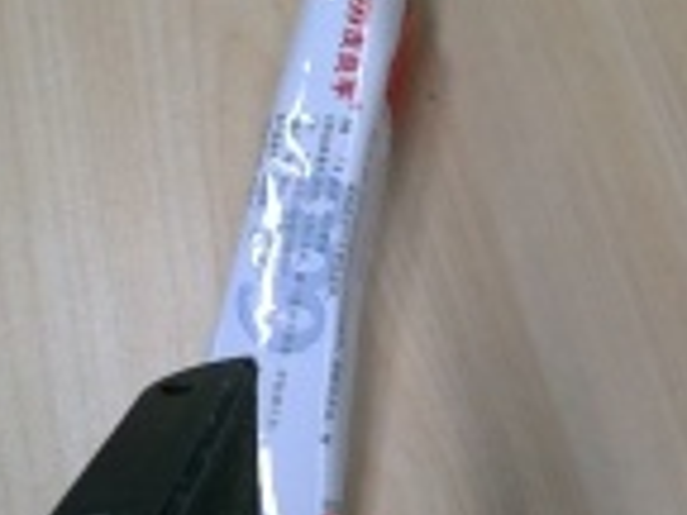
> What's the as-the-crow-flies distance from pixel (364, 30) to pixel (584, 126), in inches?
around 1.7 inches
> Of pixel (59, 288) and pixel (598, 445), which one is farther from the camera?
pixel (59, 288)
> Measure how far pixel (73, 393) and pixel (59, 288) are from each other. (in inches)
around 0.9 inches
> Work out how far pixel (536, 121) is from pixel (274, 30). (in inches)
around 2.3 inches
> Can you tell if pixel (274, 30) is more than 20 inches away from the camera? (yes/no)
no
